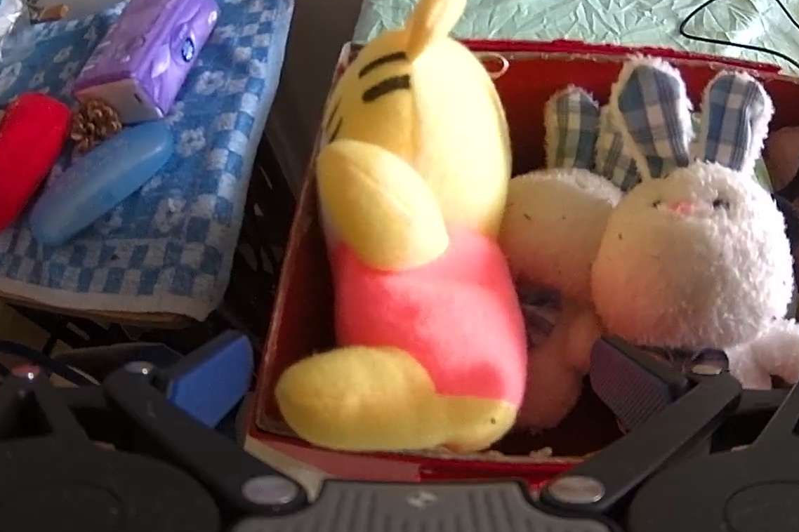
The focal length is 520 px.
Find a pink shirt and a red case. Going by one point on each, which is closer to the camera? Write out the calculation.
Pink shirt: pixel (434, 311), depth ≈ 15.7 cm
Red case: pixel (17, 158), depth ≈ 35.8 cm
Compare the depths: 15.7 < 35.8
Closer: pink shirt
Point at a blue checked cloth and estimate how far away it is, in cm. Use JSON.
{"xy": [214, 194], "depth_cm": 38.0}
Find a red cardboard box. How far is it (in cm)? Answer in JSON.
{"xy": [551, 53], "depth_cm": 23.8}
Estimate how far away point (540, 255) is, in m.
0.21
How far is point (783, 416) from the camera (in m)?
0.07
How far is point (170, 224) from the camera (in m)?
0.37
